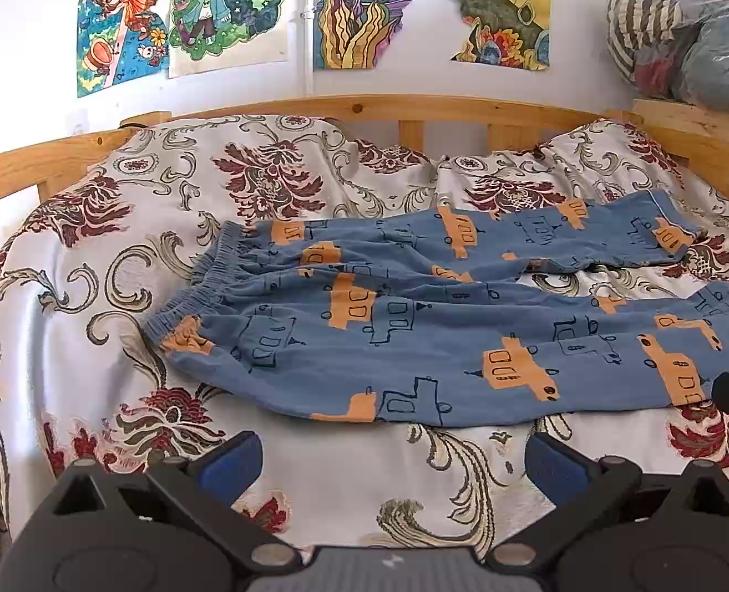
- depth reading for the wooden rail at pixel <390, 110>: 760 mm
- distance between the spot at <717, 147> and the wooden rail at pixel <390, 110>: 656 mm
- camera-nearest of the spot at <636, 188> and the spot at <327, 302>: the spot at <327, 302>
